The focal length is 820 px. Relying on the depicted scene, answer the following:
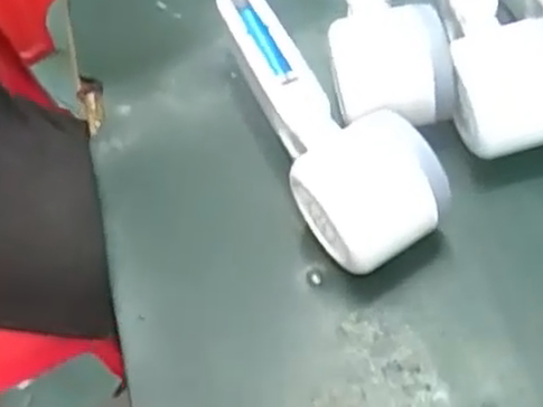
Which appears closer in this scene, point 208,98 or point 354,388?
point 354,388

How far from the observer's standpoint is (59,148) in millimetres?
570

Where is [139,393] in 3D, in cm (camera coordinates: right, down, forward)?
(-5.8, 8.4, 37.8)

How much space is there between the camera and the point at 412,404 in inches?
13.97

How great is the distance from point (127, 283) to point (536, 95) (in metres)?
0.212

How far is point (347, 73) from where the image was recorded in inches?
15.07

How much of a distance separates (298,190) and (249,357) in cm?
7.8

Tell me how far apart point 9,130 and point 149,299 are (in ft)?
0.825

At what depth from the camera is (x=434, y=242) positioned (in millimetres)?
380

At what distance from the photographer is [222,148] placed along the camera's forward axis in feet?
1.412

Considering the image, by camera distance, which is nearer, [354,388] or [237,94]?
[354,388]

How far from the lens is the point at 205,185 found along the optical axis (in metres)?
0.423

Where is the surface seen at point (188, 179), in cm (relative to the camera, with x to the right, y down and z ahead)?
(-4.2, -1.3, 42.5)

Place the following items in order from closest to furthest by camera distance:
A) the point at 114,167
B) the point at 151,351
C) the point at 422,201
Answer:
the point at 422,201 < the point at 151,351 < the point at 114,167

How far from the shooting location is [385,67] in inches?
14.88

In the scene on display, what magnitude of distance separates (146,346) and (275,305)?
62mm

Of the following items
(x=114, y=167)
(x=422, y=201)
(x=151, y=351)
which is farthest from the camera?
(x=114, y=167)

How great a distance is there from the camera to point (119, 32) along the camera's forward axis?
28.33 inches

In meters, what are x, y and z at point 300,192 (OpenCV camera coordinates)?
(0.013, -0.005, 0.365)

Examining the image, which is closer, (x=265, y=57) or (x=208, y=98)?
(x=265, y=57)

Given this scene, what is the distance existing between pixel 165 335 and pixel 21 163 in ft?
0.712

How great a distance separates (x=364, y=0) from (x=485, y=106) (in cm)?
8.6

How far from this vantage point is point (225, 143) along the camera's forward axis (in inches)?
17.00
